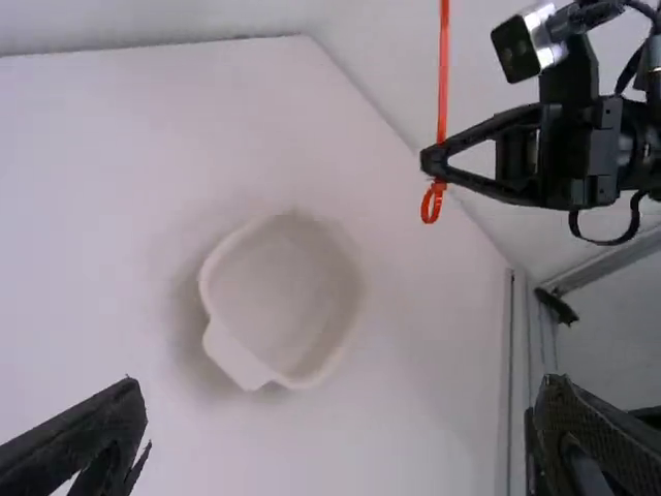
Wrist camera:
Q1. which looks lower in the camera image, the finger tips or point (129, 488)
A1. point (129, 488)

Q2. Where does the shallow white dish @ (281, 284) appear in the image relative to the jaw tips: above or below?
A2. above

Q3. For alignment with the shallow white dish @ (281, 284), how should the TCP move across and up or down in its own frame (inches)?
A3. left 2.4, then down 5.6

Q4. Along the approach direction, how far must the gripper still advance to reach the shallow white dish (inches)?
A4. 11.5

